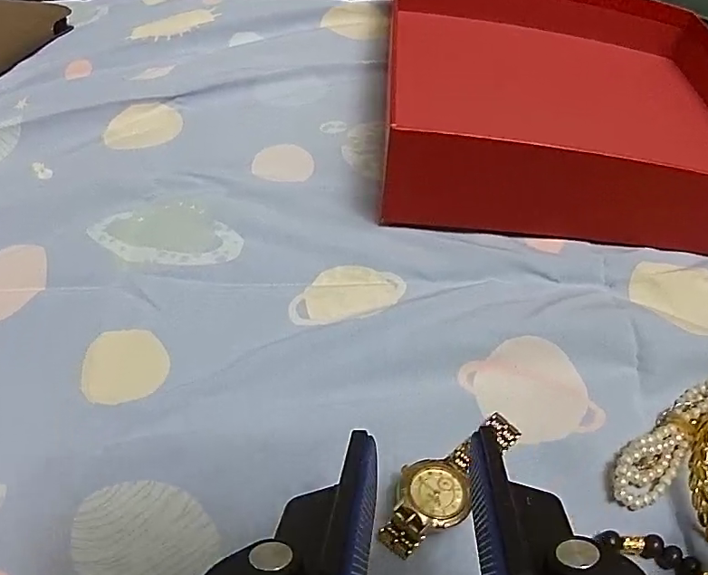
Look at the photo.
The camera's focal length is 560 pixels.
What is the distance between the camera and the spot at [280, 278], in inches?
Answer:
8.5 inches
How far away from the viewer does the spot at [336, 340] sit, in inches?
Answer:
7.8 inches
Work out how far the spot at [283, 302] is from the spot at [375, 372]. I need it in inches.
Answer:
1.7 inches
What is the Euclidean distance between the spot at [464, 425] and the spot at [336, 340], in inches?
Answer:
2.1 inches
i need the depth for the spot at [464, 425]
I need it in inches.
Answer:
7.0 inches
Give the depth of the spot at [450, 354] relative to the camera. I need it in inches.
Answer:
7.7 inches
